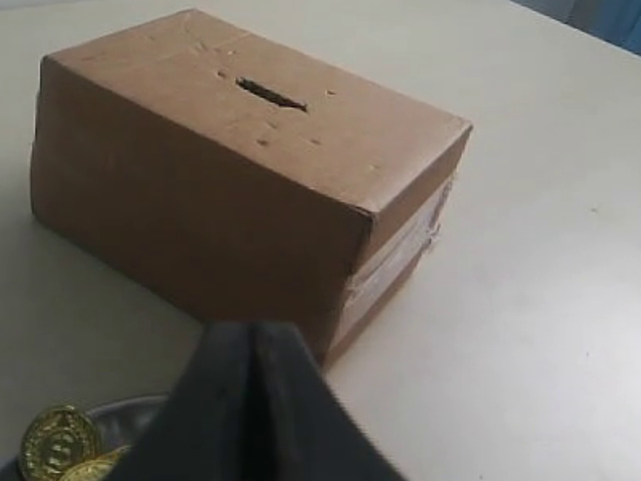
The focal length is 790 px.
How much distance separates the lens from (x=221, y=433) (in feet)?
0.281

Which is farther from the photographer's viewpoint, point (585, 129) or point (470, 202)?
point (585, 129)

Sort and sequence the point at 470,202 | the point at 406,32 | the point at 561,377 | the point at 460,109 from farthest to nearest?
the point at 406,32
the point at 460,109
the point at 470,202
the point at 561,377

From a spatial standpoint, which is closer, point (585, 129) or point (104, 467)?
point (104, 467)

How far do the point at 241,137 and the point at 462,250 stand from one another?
0.692 ft

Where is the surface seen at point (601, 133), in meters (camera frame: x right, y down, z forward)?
(0.248, -0.096, 0.724)

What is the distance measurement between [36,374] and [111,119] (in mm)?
126

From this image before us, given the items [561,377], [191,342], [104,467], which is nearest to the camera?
[104,467]

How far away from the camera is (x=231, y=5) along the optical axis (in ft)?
2.638

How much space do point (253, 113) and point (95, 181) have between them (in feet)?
0.306

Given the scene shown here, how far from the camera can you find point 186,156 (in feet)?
1.207

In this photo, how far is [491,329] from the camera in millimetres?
466

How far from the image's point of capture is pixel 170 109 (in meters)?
0.372

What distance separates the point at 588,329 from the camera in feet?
1.596

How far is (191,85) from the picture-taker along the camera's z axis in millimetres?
399

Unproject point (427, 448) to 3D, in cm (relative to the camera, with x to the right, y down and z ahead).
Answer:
(4.9, 9.6, 38.5)

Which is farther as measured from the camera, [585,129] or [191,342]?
[585,129]

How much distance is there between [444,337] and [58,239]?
22.3 cm

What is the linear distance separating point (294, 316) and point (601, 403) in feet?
0.575

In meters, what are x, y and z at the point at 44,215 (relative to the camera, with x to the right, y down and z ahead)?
(-0.158, -0.014, 0.441)

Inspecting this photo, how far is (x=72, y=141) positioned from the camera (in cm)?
40.1

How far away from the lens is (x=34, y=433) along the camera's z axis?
1.024 feet

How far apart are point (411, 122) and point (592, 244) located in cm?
21.2
